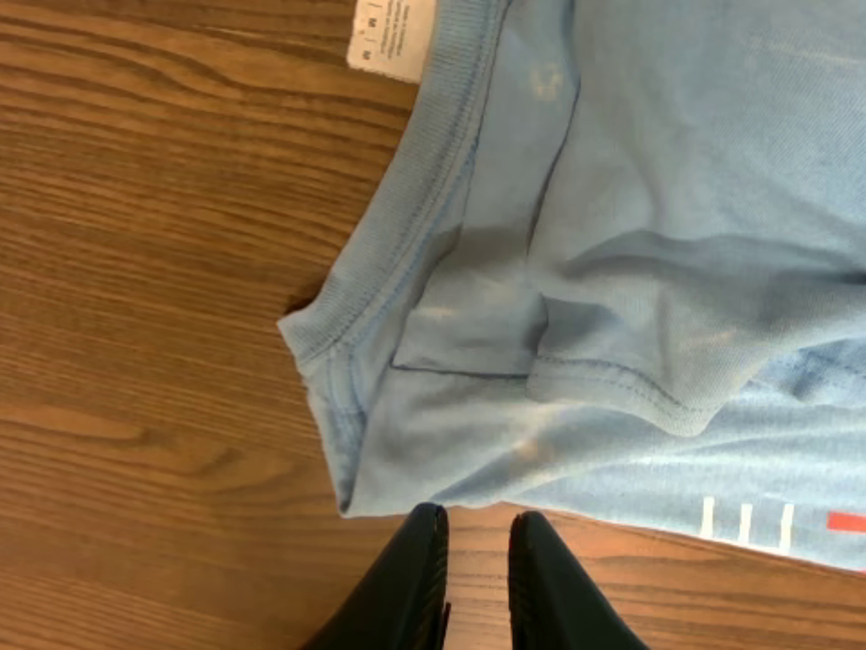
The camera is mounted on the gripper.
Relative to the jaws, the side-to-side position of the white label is 0.024 m left.
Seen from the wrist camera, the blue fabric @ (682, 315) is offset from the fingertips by 0.061 m right.
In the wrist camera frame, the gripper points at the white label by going up.
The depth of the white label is 0.168 m.
